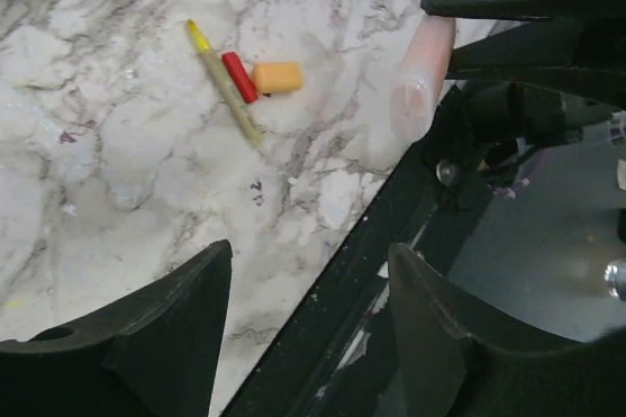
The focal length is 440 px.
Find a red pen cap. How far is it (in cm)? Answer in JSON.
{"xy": [232, 62], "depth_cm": 34.1}
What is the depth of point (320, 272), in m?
0.385
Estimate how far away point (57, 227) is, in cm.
27.5
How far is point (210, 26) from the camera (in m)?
0.342
